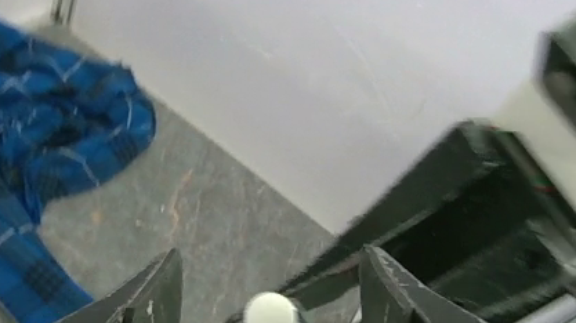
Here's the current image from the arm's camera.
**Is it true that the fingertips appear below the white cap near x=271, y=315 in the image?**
No.

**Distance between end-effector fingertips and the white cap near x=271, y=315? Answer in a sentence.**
The separation between the fingertips and the white cap near x=271, y=315 measures 2.5 cm.

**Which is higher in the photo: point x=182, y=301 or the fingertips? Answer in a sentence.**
The fingertips are higher in the photo.

